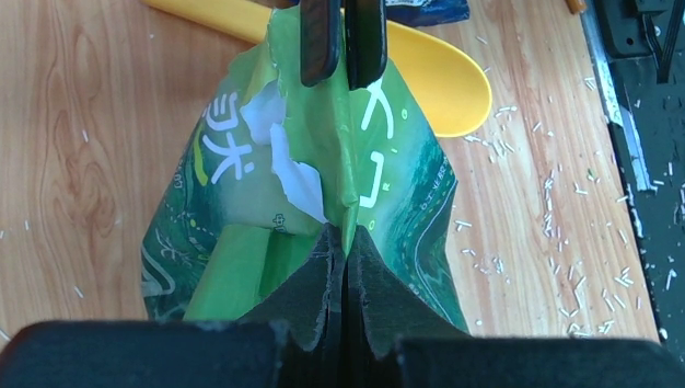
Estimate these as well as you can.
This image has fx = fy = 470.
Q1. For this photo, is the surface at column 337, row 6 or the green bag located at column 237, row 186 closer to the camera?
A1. The surface at column 337, row 6 is the nearer one.

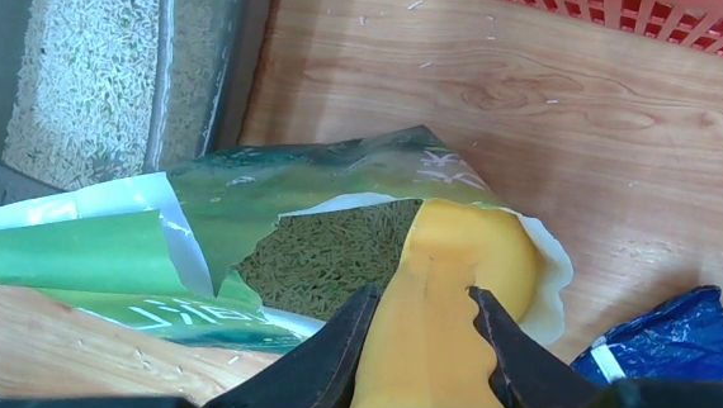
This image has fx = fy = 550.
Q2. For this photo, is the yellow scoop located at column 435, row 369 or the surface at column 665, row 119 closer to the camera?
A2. The yellow scoop located at column 435, row 369 is the nearer one.

